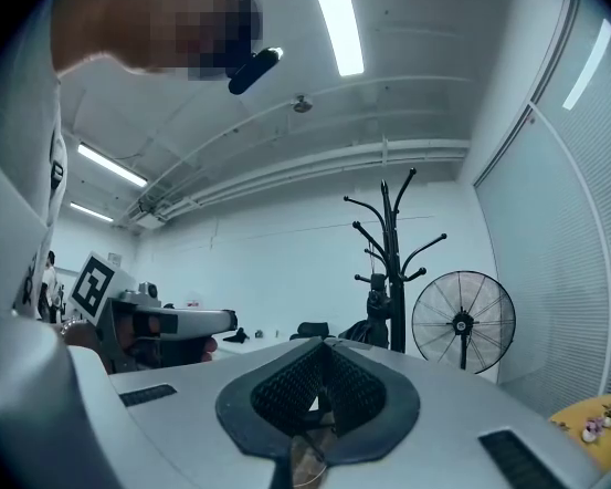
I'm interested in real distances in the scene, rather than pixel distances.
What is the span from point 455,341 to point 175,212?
4.266 m

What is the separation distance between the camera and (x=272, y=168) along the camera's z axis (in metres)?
1.878

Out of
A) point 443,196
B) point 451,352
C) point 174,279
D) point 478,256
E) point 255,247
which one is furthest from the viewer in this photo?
point 174,279

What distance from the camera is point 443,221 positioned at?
5.004ft

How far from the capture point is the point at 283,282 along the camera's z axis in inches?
78.88

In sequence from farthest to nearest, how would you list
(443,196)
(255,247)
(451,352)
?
(255,247), (443,196), (451,352)

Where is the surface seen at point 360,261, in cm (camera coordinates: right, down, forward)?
(60.4, 18.6, 175.2)

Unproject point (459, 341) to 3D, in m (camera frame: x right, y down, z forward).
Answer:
(1.108, 0.703, 0.805)

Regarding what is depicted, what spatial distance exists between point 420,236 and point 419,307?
3.000 ft

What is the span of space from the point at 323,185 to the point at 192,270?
103.24 inches

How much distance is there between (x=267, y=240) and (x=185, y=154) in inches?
91.53

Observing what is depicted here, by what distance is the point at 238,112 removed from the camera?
6.589ft

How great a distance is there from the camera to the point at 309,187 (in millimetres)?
2322

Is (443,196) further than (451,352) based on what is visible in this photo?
Yes

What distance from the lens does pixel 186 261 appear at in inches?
112.48

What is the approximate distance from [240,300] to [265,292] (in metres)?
0.432

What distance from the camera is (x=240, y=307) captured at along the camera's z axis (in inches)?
83.90

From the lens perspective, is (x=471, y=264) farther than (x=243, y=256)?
No

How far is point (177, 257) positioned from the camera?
3.024m

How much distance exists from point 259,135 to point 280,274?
211.5 cm

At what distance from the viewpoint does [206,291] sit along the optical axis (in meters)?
2.447

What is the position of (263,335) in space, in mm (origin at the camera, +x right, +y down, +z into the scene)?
(-535, 1110, 1876)
